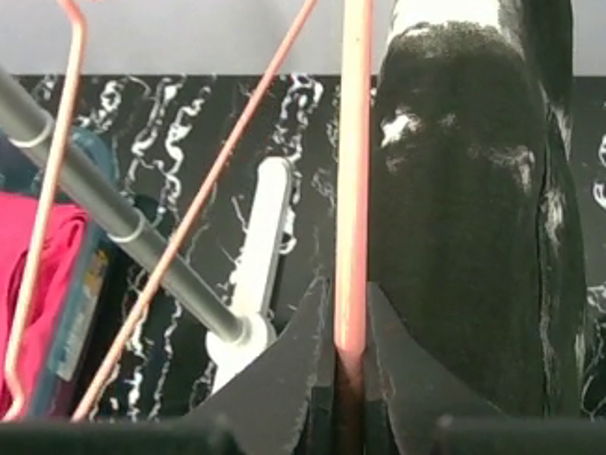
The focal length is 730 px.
Find the depth of point (103, 23). Tell me briefly.
Around 0.798 m.
I need to know which of point (597, 118) and point (549, 217) is farther from the camera. Tell me briefly.
That's point (597, 118).
How much farther than point (8, 97) is point (112, 399) from the camera? Tell me briefly.
My estimate is 0.360 m.
between point (439, 129) and point (125, 133) which is further from camera
Tell me briefly.
Point (125, 133).
Checking: how far is point (103, 23) from point (549, 217)? Tell me briefly.
Just about 0.692 m.
